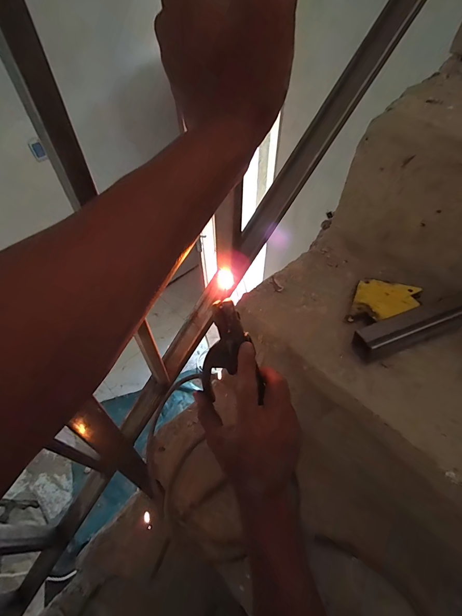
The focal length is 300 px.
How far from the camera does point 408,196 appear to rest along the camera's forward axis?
0.406 meters

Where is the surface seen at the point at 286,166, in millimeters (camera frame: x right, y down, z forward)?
(66, -168, 362)

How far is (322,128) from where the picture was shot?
1.112 ft

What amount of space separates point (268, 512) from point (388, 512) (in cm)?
21.3

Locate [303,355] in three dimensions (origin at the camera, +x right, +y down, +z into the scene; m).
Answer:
(0.097, 0.063, 0.402)

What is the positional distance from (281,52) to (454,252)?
1.165ft

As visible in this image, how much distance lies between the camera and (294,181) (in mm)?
354

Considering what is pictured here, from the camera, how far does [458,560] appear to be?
416mm

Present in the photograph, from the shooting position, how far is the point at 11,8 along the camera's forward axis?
117 mm

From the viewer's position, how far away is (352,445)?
1.314 feet

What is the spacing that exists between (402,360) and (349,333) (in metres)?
0.070

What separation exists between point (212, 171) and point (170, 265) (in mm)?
60

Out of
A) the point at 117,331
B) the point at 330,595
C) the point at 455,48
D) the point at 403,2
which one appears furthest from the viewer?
the point at 455,48

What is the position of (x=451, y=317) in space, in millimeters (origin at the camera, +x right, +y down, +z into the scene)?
(273, 12, 377)

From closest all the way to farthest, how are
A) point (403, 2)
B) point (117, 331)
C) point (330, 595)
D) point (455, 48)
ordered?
point (117, 331) → point (403, 2) → point (330, 595) → point (455, 48)

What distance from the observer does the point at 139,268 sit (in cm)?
16.3

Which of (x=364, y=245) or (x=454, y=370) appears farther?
(x=364, y=245)

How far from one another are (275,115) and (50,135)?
0.134 m

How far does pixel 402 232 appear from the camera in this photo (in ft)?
1.429

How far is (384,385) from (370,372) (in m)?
0.020

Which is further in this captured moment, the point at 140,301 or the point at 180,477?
the point at 180,477

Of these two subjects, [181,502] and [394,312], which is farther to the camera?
[181,502]

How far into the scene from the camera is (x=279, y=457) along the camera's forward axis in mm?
324
